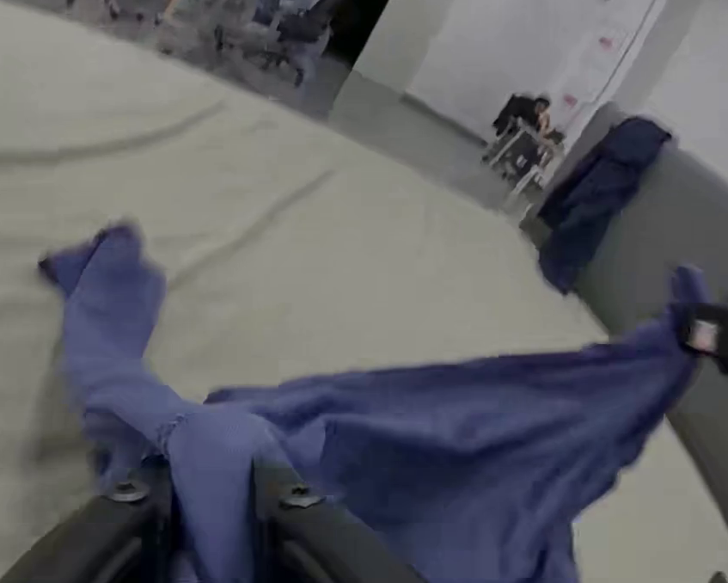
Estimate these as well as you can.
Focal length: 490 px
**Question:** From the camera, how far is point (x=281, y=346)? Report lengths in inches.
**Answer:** Close to 18.6 inches.

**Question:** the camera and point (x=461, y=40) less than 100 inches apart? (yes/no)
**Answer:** No

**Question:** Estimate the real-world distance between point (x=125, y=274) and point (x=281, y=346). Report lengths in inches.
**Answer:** Approximately 6.6 inches.

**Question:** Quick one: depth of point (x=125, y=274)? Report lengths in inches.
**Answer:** Approximately 15.2 inches.

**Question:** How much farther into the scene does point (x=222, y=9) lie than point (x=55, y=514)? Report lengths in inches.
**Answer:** My estimate is 87.7 inches.

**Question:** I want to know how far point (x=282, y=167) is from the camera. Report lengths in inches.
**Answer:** I'd estimate 32.9 inches.

